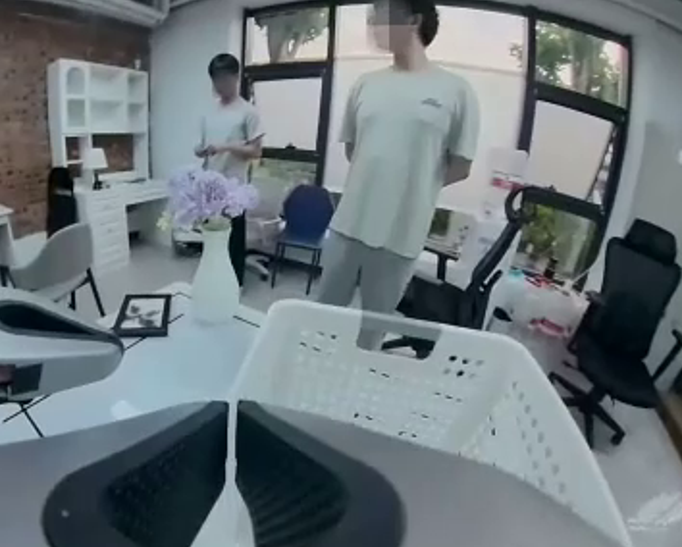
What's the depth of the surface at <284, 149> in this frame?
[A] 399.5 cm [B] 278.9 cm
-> B
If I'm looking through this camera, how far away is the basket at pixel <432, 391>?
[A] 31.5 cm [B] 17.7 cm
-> A
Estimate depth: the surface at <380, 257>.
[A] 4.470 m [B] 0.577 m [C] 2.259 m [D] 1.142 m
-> D
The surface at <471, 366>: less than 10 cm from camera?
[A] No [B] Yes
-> A
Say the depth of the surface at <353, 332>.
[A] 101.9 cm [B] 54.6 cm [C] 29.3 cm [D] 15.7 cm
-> C
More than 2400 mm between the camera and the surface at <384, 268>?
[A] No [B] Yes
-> A
